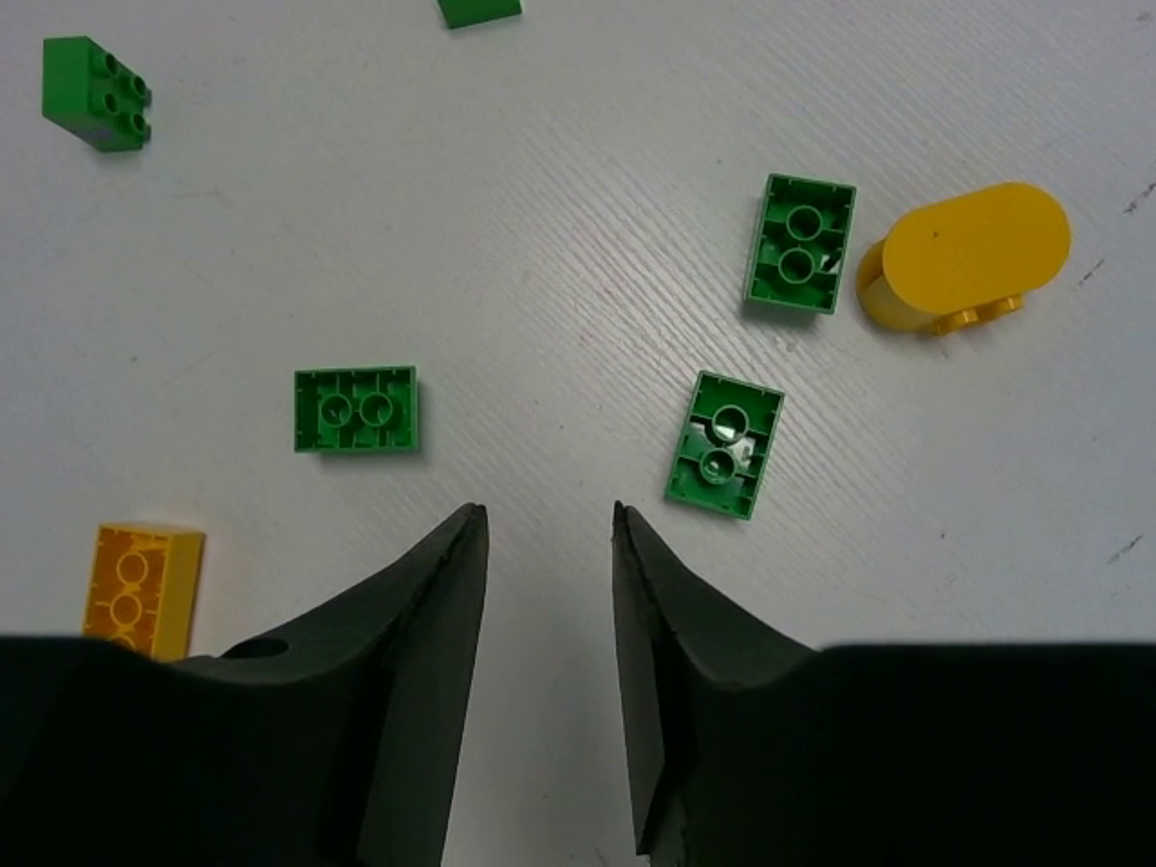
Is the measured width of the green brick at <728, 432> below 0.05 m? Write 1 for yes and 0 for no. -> 1
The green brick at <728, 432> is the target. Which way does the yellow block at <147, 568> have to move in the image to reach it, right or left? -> right
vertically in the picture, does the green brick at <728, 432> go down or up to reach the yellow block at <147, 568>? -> down
